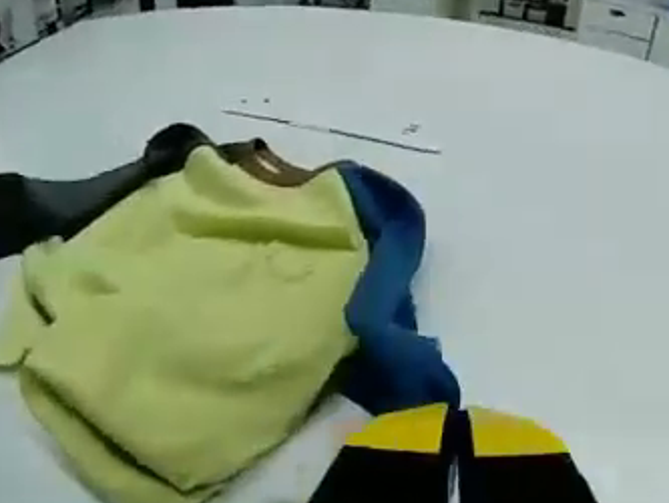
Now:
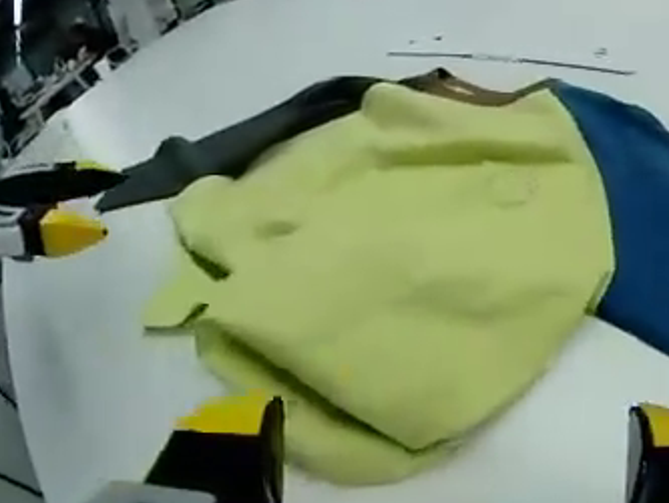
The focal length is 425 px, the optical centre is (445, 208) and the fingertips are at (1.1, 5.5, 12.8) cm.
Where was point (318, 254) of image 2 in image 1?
[124, 312]
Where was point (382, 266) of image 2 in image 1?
[174, 329]
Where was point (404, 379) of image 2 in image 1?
[177, 433]
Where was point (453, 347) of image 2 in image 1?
[217, 408]
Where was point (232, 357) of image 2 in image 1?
[46, 400]
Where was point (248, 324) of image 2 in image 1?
[58, 373]
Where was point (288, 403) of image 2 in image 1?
[88, 443]
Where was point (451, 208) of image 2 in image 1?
[238, 280]
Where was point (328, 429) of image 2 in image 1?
[120, 468]
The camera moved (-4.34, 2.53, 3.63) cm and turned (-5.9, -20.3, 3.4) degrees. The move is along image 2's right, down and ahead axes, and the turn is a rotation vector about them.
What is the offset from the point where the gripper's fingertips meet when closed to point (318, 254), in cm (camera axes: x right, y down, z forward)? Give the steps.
In image 1: (124, 312)
Lens distortion: too large to triangulate
Depth by eye ≈ 18.6 cm
Right of the camera ≈ -5.8 cm
Down from the camera ≈ 2.1 cm
Offset = (right, down, depth) - fingertips = (-5.8, 2.1, 18.6) - (1.1, 5.5, 12.8) = (-6.9, -3.4, 5.8) cm
Would closing now pinch that exact spot? no
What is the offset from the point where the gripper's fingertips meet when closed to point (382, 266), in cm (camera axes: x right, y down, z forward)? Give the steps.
In image 1: (174, 329)
Lens distortion: too large to triangulate
Depth by eye ≈ 18.8 cm
Right of the camera = (x - centre x) · depth / focal length = (382 - 445) · 18.8 / 425 = -2.8 cm
Down from the camera = (y - centre y) · depth / focal length = (266 - 208) · 18.8 / 425 = 2.6 cm
Offset = (right, down, depth) - fingertips = (-2.8, 2.6, 18.8) - (1.1, 5.5, 12.8) = (-3.9, -2.9, 6.0) cm
Would closing now pinch that exact spot? no
